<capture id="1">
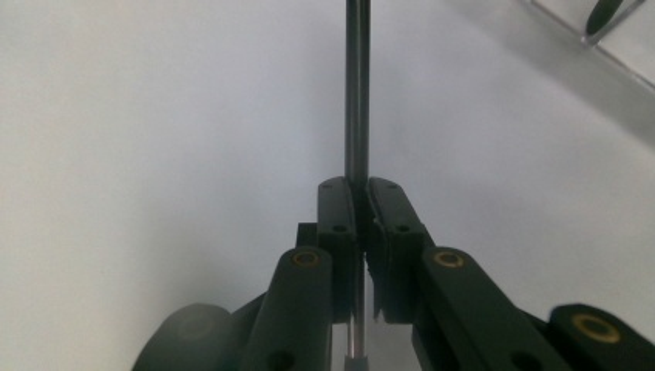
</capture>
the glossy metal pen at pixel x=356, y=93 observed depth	8.7 centimetres
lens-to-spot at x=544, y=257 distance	12.7 centimetres
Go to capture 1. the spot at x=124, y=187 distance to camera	15.6 centimetres
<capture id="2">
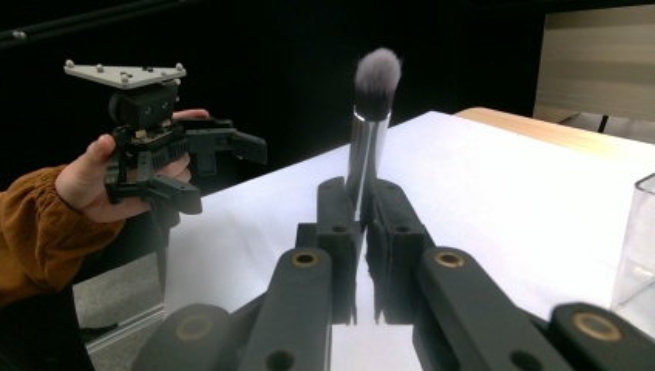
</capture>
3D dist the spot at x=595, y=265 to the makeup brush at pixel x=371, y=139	27.8 centimetres
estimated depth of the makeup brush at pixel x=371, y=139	8.3 centimetres
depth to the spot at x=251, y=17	100.9 centimetres
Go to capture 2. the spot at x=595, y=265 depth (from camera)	26.1 centimetres
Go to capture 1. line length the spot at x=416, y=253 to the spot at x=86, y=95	17.8 centimetres
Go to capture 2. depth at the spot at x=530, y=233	30.5 centimetres
